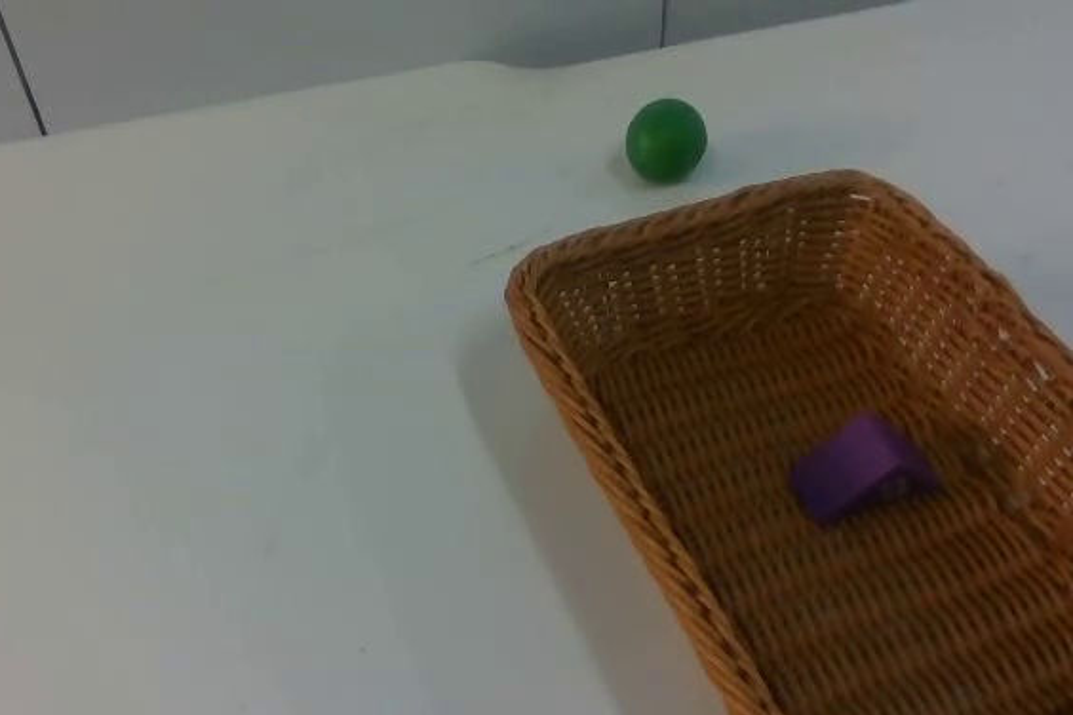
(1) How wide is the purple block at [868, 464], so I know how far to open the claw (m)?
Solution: 0.036 m
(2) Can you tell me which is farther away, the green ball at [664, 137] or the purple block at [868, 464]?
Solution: the green ball
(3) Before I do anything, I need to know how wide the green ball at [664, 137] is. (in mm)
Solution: 44 mm
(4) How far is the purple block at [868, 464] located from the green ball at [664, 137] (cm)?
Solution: 25.0 cm
